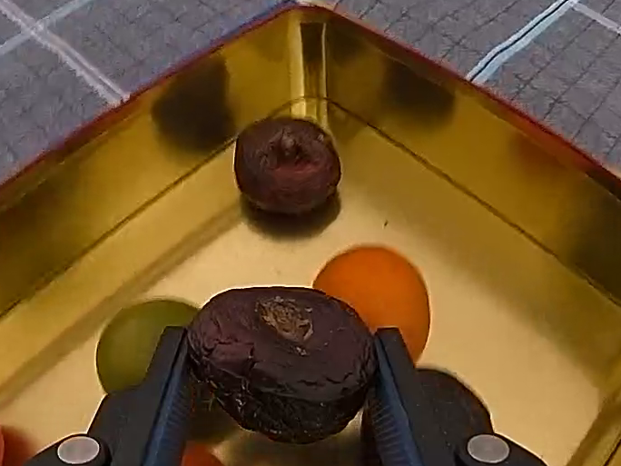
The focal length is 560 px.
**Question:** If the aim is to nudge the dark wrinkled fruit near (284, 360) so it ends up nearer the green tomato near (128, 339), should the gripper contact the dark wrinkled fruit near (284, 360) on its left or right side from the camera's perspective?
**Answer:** right

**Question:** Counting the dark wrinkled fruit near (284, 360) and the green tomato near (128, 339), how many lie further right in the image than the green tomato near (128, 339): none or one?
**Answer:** one

